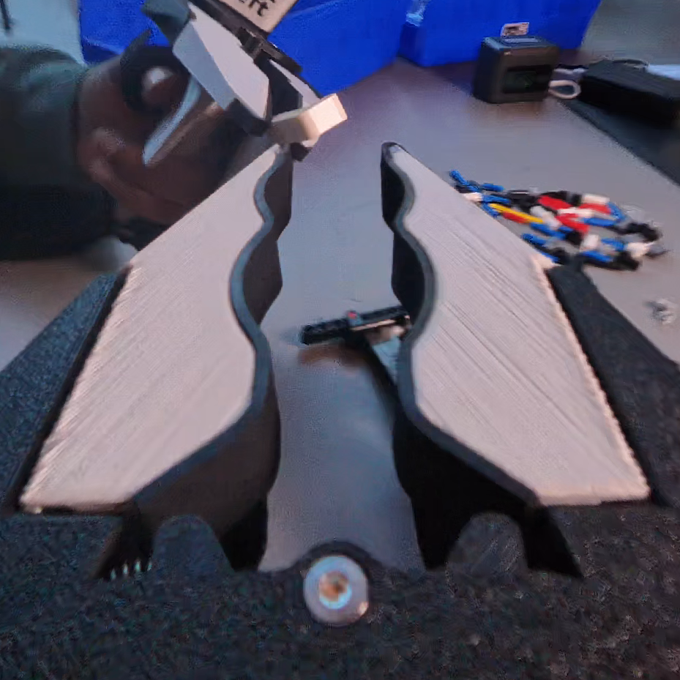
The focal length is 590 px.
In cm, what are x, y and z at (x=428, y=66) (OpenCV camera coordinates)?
(10.4, -32.5, 64.4)

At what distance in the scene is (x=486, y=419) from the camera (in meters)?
0.075

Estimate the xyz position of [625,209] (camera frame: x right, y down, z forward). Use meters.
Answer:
(0.220, -0.104, 0.443)

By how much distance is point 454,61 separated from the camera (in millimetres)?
660

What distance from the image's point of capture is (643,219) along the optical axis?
433 mm

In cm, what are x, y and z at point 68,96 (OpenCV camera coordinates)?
(-14.8, -13.2, 29.8)

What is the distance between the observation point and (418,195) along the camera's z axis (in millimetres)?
111

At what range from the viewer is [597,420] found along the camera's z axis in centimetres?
7.5

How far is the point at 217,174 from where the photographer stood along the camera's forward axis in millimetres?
265

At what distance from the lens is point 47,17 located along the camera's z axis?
2708mm

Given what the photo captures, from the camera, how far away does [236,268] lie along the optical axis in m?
0.095

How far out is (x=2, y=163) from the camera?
33.3cm

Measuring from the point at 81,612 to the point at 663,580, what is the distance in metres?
0.053
